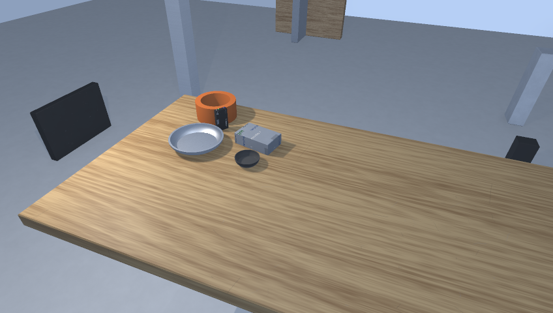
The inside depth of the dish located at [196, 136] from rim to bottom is 0.017 meters.
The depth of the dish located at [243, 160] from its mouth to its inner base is 0.013 meters.
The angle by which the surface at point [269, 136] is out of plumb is 90°.
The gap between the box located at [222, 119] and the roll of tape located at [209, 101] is 0.011 meters.
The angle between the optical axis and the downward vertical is 54°.
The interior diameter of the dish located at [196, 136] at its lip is 0.116 meters.
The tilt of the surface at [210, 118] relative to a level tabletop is 90°.
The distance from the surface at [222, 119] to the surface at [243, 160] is 0.145 meters.
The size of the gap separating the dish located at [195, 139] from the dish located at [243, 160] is 0.050 meters.
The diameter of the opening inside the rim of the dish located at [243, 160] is 0.052 meters.
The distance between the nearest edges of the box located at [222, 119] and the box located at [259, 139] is 0.055 meters.
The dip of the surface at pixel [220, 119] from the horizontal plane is 90°.
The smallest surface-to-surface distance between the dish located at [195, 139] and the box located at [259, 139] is 0.025 meters.
